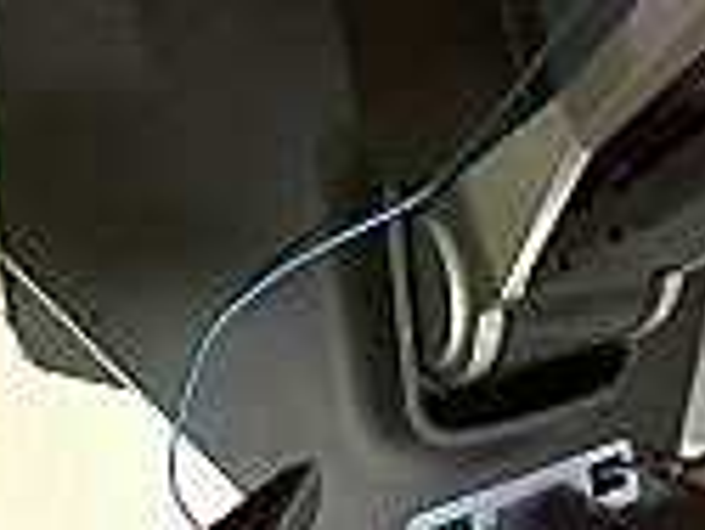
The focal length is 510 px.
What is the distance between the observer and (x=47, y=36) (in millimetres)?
324

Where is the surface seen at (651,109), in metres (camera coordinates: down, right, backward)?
(-0.060, 0.115, -0.189)

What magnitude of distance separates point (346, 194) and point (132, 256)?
0.455 feet

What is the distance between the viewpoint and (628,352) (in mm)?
410

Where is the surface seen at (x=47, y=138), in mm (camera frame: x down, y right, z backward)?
(-76, -181, -319)

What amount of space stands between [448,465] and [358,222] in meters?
0.189

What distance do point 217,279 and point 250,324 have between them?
3.6cm

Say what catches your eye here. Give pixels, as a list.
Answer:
- thin blue cable (267, 284)

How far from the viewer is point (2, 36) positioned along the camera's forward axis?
0.317 m

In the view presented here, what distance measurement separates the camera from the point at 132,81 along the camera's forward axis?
33.2cm

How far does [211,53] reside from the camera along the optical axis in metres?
0.343

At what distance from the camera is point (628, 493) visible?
1.392 feet

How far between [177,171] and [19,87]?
0.327 ft

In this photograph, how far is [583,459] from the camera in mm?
416

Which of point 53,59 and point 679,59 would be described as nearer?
point 679,59

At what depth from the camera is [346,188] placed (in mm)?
348

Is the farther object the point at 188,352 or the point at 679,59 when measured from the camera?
the point at 188,352
